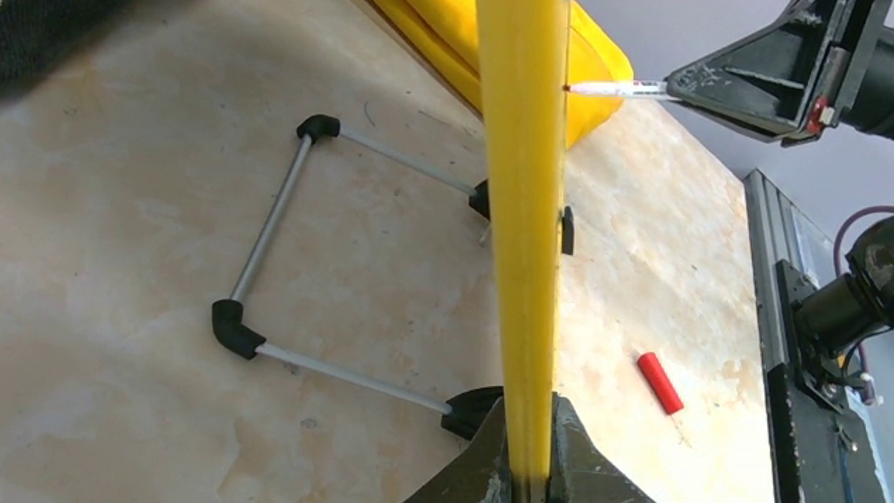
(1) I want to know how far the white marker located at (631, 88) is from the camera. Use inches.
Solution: ~14.5 inches.
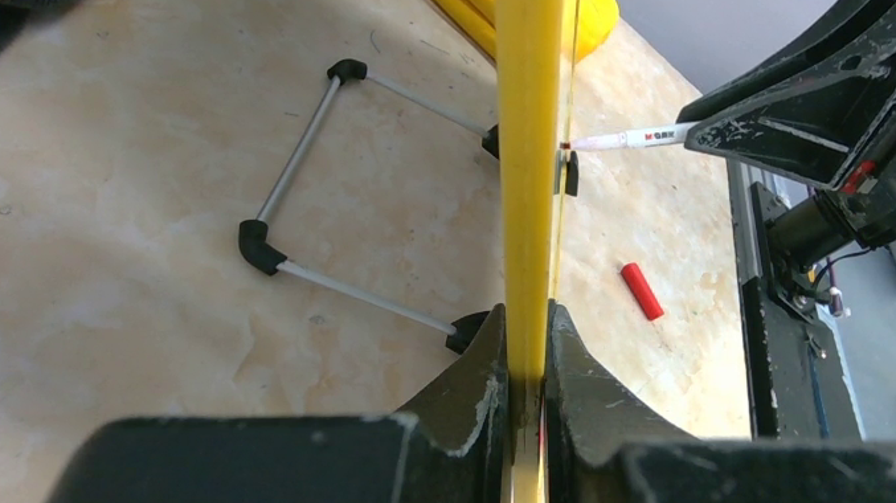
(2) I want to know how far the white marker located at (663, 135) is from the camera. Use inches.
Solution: ~11.5 inches.
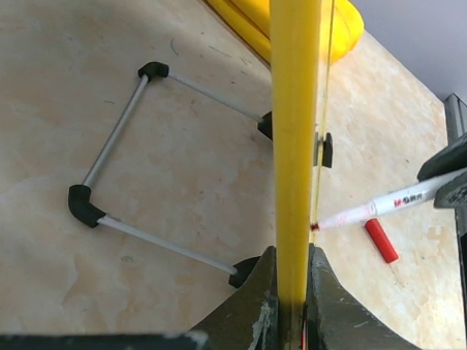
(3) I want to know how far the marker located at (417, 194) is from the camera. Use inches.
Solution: ~8.6 inches.
